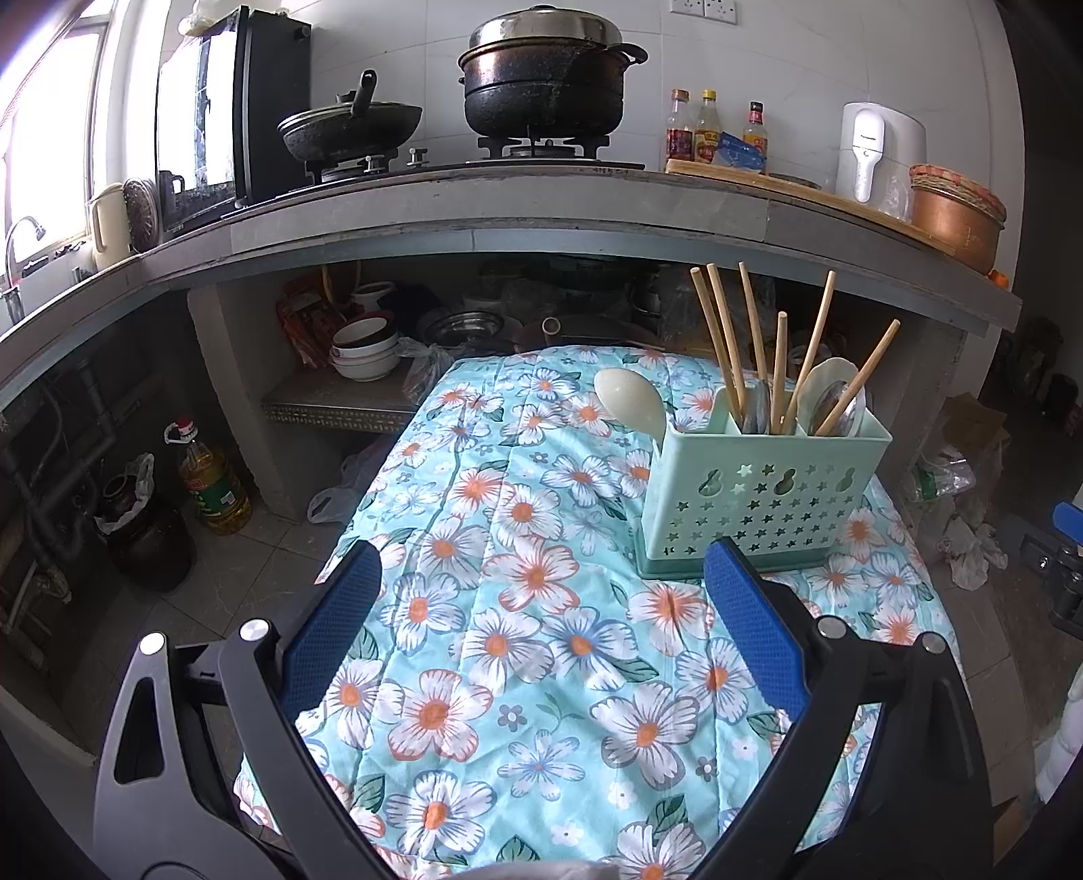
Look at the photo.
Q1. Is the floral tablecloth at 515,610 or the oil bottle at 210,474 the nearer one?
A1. The closer one is the floral tablecloth.

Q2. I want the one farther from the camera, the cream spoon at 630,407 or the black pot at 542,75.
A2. It's the black pot.

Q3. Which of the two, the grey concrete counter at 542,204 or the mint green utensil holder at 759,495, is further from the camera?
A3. the grey concrete counter

